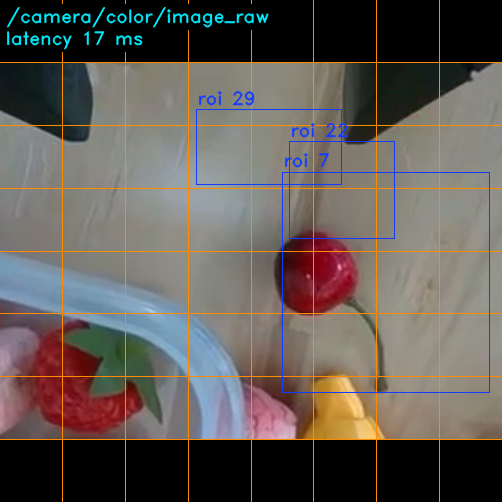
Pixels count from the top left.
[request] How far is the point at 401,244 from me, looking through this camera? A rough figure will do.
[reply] about 169 mm
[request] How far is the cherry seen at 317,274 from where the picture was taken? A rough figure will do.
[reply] about 156 mm
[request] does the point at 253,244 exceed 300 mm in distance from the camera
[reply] no
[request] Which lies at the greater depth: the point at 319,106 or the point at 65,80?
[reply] the point at 319,106
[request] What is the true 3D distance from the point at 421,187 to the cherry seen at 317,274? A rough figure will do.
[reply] about 42 mm
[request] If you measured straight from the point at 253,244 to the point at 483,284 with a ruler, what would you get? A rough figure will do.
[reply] about 70 mm
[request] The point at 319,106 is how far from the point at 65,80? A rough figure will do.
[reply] about 89 mm
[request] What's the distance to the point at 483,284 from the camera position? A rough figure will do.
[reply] about 168 mm
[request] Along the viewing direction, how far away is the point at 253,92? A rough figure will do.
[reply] about 167 mm
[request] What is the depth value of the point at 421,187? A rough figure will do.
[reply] about 166 mm
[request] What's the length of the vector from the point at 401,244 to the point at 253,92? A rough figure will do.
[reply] about 64 mm
